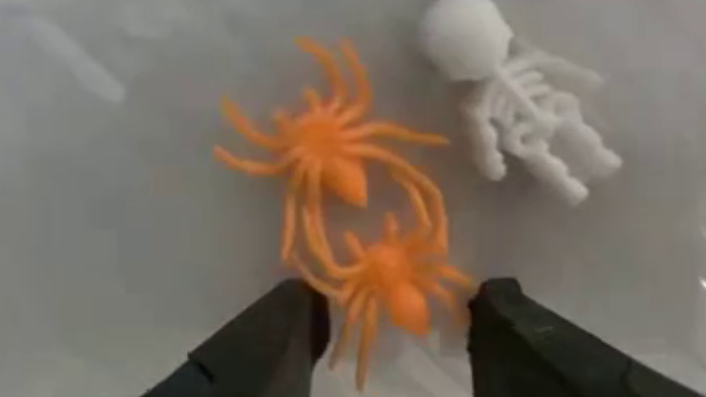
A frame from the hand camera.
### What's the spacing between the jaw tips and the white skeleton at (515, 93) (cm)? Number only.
4.0

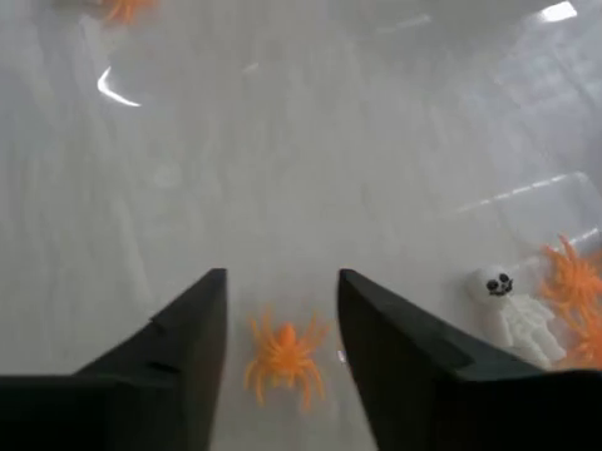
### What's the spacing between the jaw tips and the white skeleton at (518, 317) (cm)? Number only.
7.6

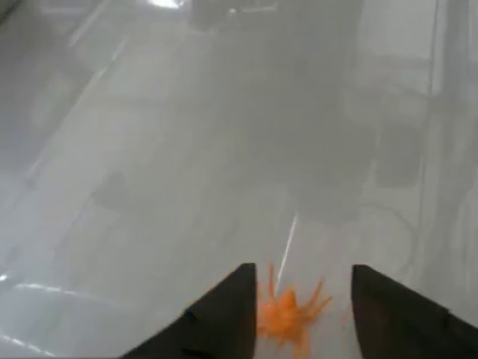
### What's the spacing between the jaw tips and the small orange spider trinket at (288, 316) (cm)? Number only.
2.7

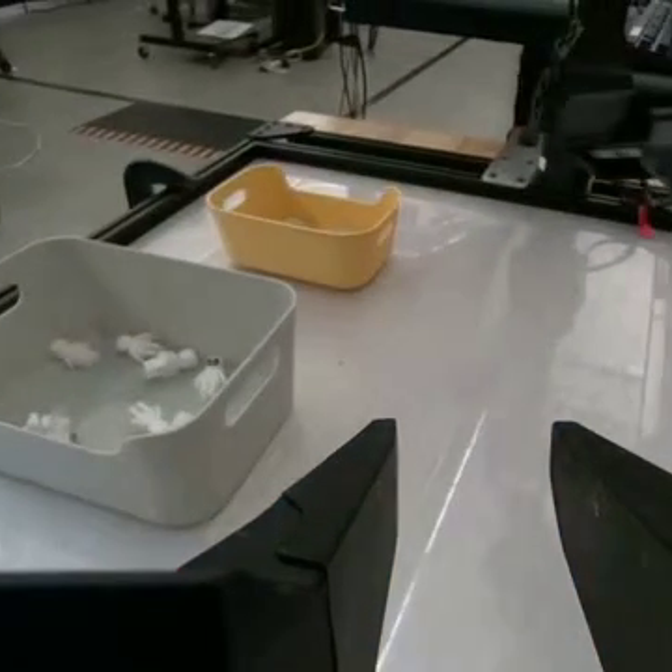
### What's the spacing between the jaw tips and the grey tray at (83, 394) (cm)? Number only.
36.8

